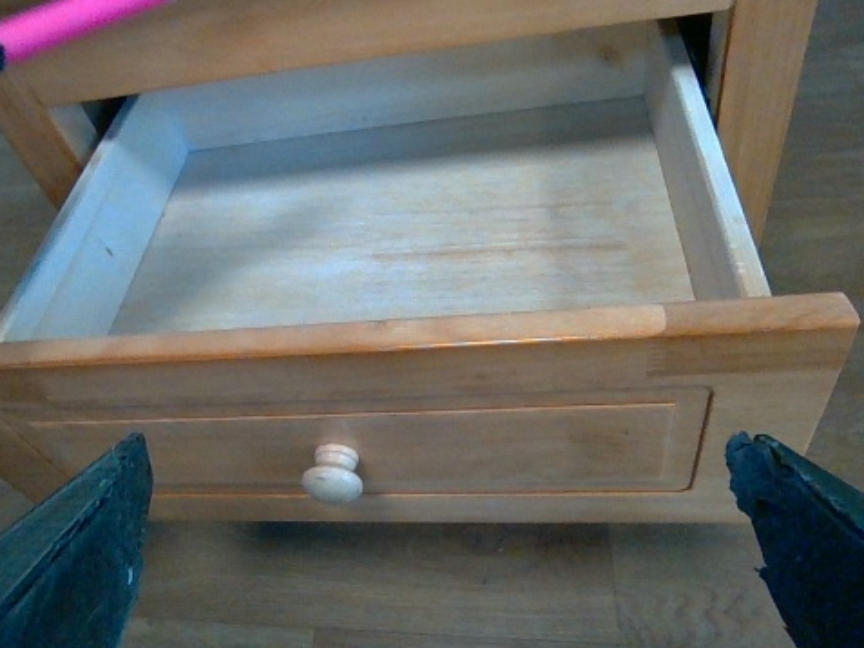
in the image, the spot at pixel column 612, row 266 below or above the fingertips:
above
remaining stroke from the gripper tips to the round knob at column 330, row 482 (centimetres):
13.7
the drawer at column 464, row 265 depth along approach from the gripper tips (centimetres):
28.8
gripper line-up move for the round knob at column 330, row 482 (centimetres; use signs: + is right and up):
[-2.6, -14.2]
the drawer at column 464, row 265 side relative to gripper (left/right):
right
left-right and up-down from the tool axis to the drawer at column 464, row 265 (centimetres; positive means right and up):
[4.2, -12.3]
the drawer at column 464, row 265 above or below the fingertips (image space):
above
